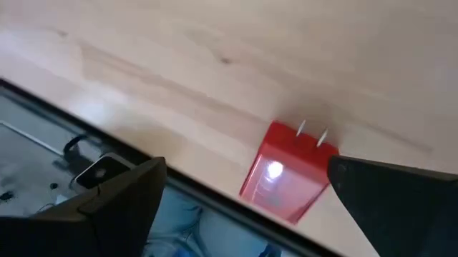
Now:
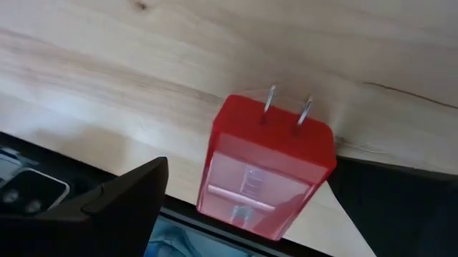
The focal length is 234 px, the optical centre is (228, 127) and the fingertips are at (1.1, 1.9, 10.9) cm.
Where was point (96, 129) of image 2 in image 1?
[166, 130]
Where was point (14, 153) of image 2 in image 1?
[99, 142]
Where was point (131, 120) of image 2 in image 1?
[196, 128]
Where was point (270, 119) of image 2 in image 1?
[299, 140]
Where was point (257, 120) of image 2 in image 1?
[291, 140]
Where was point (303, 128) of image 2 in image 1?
[320, 149]
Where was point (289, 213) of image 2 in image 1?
[306, 203]
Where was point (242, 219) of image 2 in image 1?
[273, 204]
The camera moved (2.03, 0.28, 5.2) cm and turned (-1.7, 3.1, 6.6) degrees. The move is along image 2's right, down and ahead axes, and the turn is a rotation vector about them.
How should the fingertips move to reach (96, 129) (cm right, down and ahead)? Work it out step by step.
In image 1: (166, 130)
Lens distortion: small
Corrected for the turn = (166, 130) rotated by (1.7, -3.1, -6.6) degrees = (153, 131)
Disparity in x = 153 - 96 = 57 px
Pixels from centre = 153 - 228 = -75 px
Depth = (focal length * move right - pixels from centre * move ahead) / disparity = (234 * 2.03 - (-75) * 5.2) / 57 = (475.02 - (-390)) / 57 = 865.02 / 57 = 15.2 cm
Right of the camera = (x - centre x) * depth / focal length = (96 - 228) * 15.2 / 234 = -8.6 cm
Down from the camera = (y - centre y) * depth / focal length = (129 - 127) * 15.2 / 234 = 0.1 cm
From the fingertips = (right, down, depth) - fingertips = (-8.6, 0.1, 15.2) - (1.1, 1.9, 10.9) = (-9.7, -1.8, 4.3) cm
Between the fingers? no
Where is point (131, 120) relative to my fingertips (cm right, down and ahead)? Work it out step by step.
In image 1: (196, 128)
Lens distortion: small
Corrected for the turn = (196, 128) rotated by (1.7, -3.1, -6.6) degrees = (183, 125)
Disparity in x = 183 - 131 = 52 px
Pixels from centre = 183 - 228 = -45 px
Depth = (focal length * move right - pixels from centre * move ahead) / disparity = (234 * 2.03 - (-45) * 5.2) / 52 = (475.02 - (-234)) / 52 = 709.02 / 52 = 13.6 cm
Right of the camera = (x - centre x) * depth / focal length = (131 - 228) * 13.6 / 234 = -5.6 cm
Down from the camera = (y - centre y) * depth / focal length = (120 - 127) * 13.6 / 234 = -0.4 cm
From the fingertips = (right, down, depth) - fingertips = (-5.6, -0.4, 13.6) - (1.1, 1.9, 10.9) = (-6.7, -2.3, 2.7) cm
Between the fingers? no
